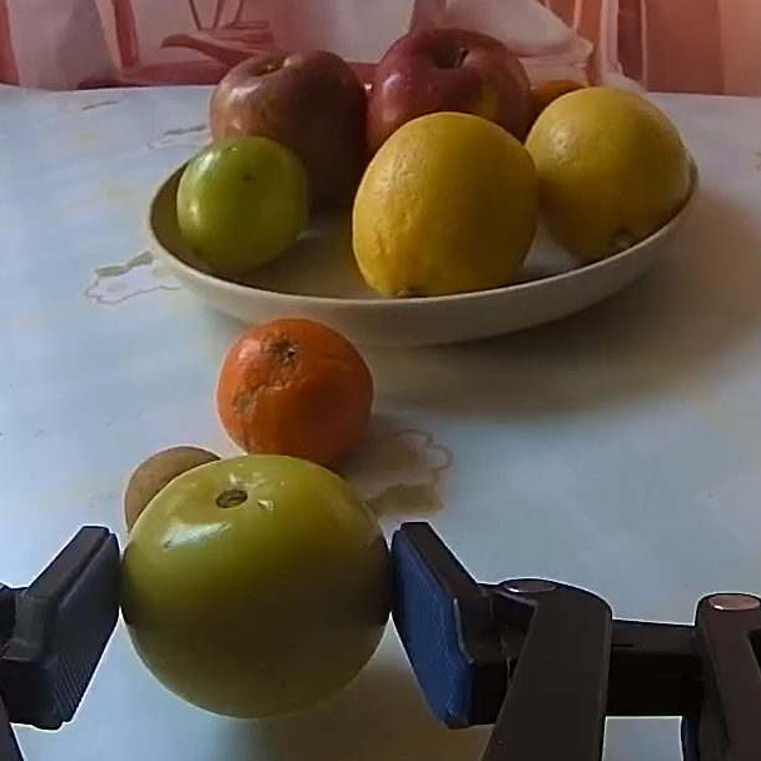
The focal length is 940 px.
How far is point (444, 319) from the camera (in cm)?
24.7
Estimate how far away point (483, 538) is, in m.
0.20
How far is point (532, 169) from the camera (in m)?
0.26
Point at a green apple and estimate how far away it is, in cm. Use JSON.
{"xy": [255, 586], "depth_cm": 12.4}
